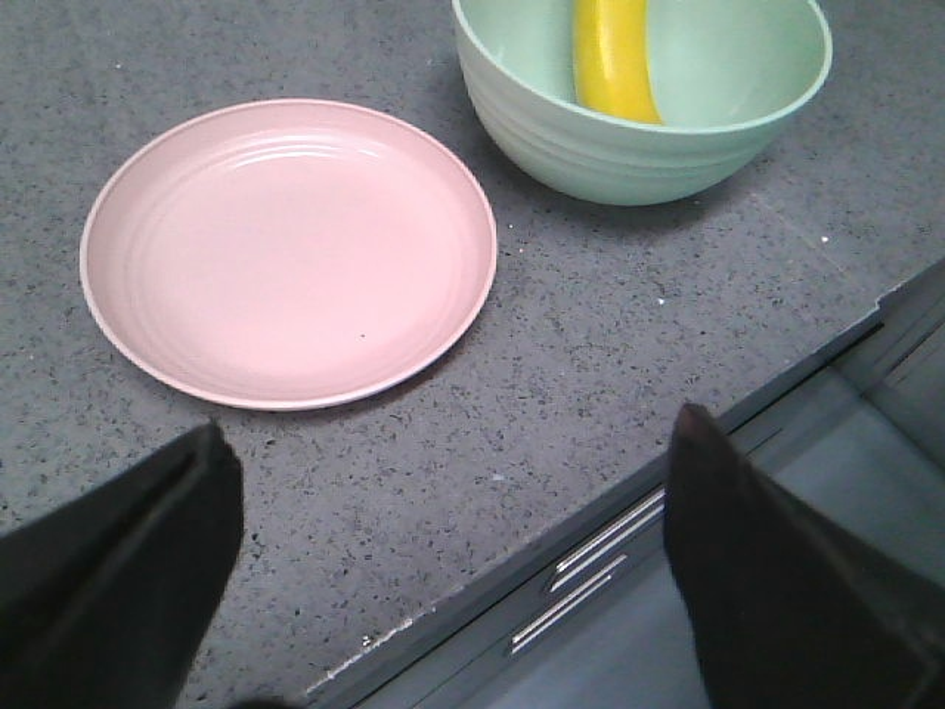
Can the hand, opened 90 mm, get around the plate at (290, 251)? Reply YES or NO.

NO

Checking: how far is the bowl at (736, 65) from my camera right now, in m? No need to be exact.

Approximately 0.43 m

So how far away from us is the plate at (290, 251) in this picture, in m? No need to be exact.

Approximately 0.38 m

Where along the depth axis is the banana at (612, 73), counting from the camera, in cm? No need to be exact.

Approximately 41 cm

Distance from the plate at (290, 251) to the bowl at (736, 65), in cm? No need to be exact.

Approximately 28 cm

